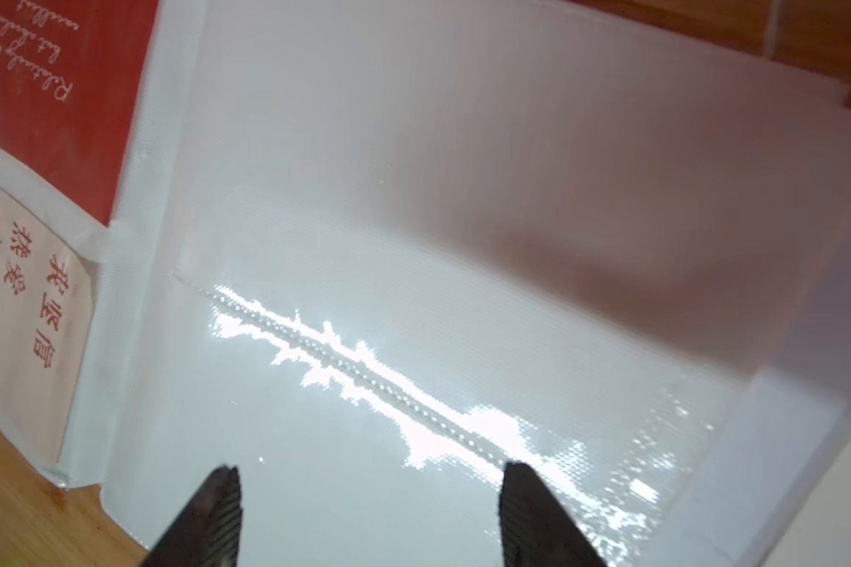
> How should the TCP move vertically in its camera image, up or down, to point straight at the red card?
The gripper should go up.
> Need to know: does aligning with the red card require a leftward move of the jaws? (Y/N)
Y
